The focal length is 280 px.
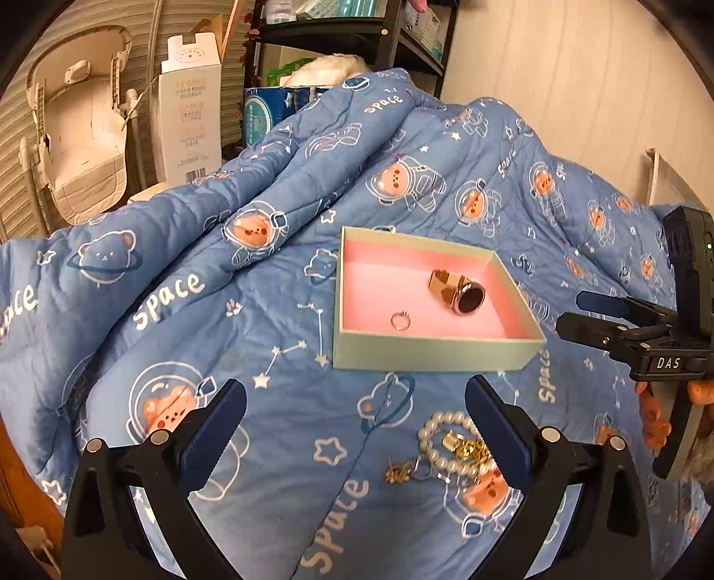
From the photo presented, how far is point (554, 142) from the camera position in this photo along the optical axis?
0.881 metres

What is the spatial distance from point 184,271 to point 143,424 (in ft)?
0.448

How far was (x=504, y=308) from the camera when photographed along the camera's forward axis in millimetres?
286

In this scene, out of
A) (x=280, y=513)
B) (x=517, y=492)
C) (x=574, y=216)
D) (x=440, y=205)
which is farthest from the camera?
(x=574, y=216)

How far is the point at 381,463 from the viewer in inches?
6.53

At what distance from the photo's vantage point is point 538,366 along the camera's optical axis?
0.249 m

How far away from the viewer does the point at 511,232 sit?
42.1 cm

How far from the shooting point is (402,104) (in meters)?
0.356

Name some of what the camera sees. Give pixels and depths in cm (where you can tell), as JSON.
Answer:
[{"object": "small silver ring", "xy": [400, 321]}, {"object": "small gold charm", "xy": [400, 473], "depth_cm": 16.1}, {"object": "rose-gold watch", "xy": [460, 292], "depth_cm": 27.4}]

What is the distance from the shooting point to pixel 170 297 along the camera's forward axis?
0.194 m

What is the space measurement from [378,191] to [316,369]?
241 millimetres

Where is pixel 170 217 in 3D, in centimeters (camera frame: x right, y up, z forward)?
(-16.4, 7.3, 19.3)

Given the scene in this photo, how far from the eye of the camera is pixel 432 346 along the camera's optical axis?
20.4cm

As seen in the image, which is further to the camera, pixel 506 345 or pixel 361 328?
pixel 361 328

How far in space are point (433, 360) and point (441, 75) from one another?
1.341m

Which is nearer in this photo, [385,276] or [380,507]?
[380,507]

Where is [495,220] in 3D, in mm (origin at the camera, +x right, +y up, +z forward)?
(237, 136, 410)

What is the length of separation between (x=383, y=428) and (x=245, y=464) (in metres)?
0.102
